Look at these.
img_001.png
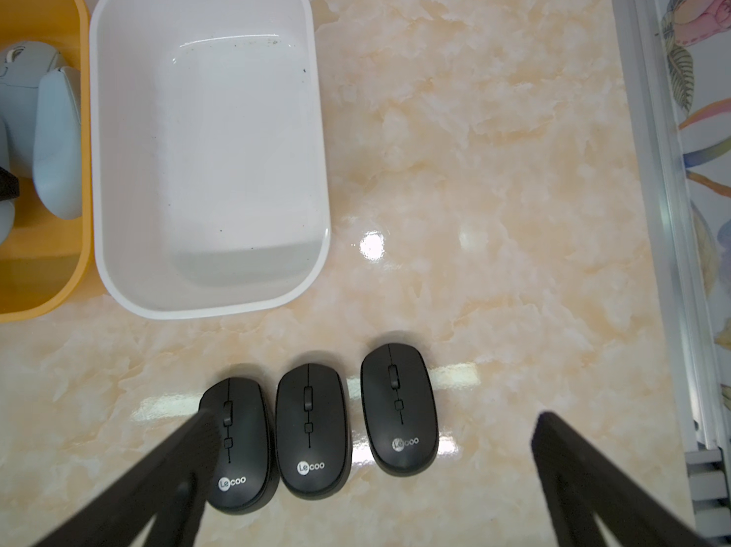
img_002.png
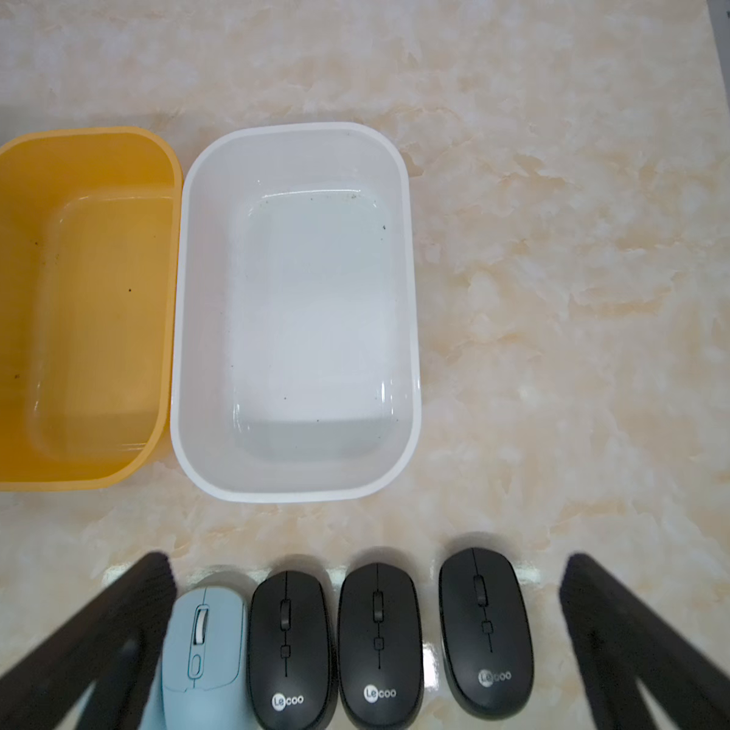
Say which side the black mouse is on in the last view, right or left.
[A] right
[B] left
A
